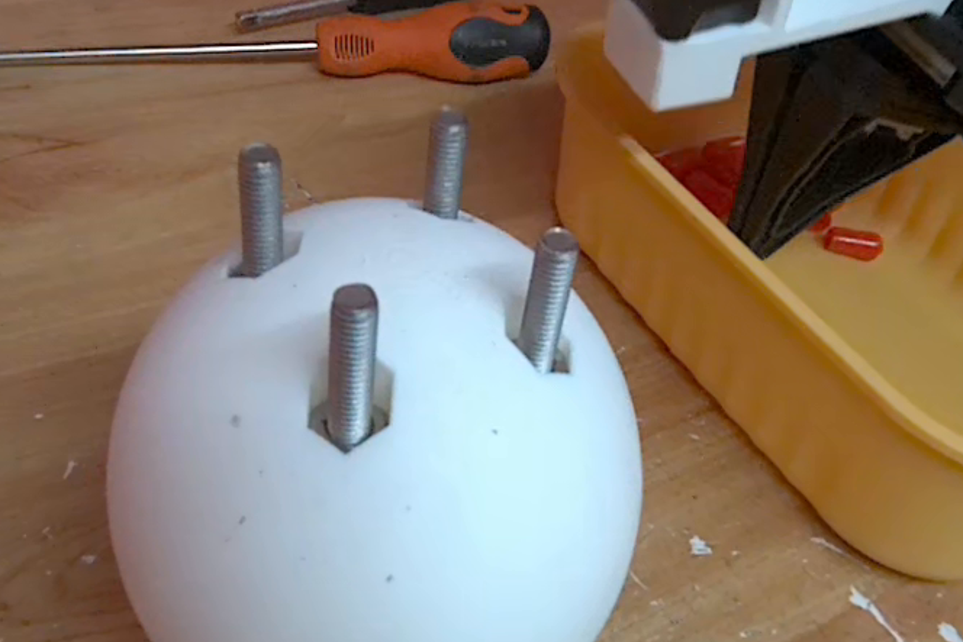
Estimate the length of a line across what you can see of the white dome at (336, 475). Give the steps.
Real span ≈ 10.6 cm
Edge pixels: (109, 517), (637, 420)
Span in pixels = √((637 - 109)² + (517 - 420)²) = 537 px
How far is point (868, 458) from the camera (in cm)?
28.7
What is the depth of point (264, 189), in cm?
17.8
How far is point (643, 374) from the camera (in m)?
0.354
